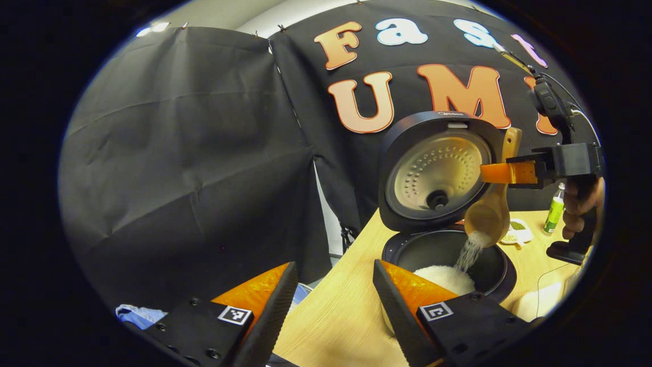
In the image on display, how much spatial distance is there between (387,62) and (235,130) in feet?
2.299

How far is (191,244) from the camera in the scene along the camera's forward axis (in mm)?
411

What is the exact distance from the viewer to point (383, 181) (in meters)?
0.264

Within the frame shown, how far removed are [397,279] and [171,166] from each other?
0.579m

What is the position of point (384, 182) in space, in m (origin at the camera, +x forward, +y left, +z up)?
(0.267, -0.089, 0.003)

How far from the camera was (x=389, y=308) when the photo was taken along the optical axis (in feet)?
0.280

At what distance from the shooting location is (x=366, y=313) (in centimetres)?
29.1

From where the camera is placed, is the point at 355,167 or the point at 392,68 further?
the point at 355,167

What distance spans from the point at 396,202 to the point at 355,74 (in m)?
0.725

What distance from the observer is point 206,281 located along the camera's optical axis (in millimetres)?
443

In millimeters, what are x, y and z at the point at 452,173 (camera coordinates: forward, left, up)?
(257, -215, 21)

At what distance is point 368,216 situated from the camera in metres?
1.049

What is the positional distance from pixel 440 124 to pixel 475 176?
154mm

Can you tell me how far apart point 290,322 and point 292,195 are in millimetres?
677

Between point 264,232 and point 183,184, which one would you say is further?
point 264,232

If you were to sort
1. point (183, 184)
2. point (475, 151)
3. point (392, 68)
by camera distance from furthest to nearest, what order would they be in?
point (392, 68) > point (183, 184) > point (475, 151)

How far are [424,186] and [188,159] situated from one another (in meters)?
0.613

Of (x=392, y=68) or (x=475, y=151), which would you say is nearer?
(x=475, y=151)

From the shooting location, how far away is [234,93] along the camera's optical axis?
0.594 meters

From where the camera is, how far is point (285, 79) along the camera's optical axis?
870mm

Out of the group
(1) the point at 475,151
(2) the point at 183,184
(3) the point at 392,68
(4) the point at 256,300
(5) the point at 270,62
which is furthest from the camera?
(5) the point at 270,62

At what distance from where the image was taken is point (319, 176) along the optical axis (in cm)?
107.3

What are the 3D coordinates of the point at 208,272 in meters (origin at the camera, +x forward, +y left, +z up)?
(0.459, 0.407, -0.345)
